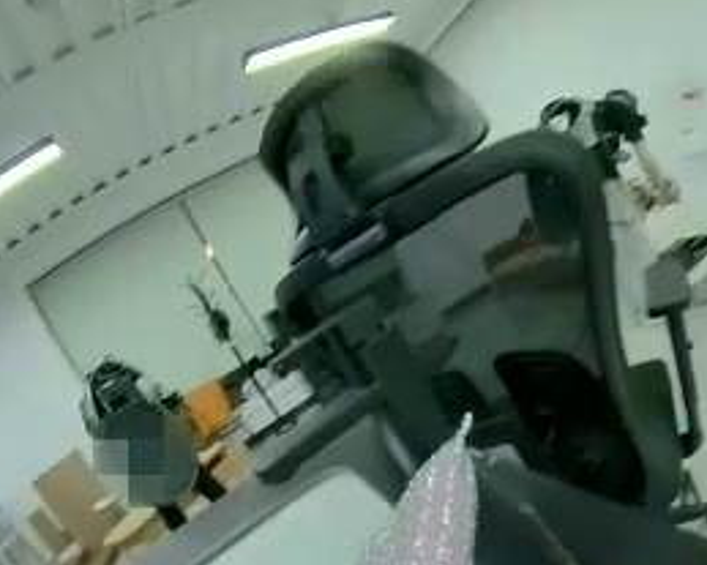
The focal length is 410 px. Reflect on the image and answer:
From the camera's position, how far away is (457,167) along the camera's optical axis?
43.1cm

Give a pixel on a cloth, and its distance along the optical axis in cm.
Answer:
(435,533), 8.8 cm

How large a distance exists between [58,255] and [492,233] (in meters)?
4.44

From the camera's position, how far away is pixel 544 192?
0.41 m

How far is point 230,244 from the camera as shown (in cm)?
434.7

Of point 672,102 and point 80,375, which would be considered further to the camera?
point 80,375

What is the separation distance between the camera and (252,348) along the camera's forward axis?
4188 millimetres

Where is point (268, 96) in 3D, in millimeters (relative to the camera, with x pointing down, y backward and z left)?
(-1869, -4255, 860)

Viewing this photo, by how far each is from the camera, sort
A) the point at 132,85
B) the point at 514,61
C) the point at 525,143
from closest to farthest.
the point at 525,143 → the point at 132,85 → the point at 514,61

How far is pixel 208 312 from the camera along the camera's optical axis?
3.94 m

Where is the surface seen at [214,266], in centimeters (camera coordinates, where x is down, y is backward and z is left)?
(-19.3, -425.2, 139.3)

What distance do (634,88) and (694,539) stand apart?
3.29 m

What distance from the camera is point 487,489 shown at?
0.29 meters

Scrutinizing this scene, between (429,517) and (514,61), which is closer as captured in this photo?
(429,517)

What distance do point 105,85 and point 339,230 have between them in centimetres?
307.6

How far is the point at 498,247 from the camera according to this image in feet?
1.53

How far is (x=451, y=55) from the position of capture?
12.749 feet

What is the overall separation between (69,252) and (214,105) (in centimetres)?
188.7
